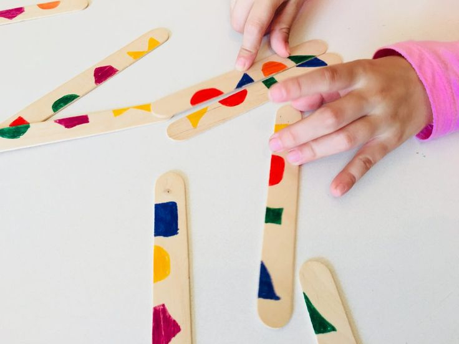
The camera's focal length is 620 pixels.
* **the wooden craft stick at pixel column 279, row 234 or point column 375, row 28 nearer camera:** wooden craft stick at pixel column 279, row 234
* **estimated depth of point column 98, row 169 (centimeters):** 39.4
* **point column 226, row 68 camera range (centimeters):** 45.0
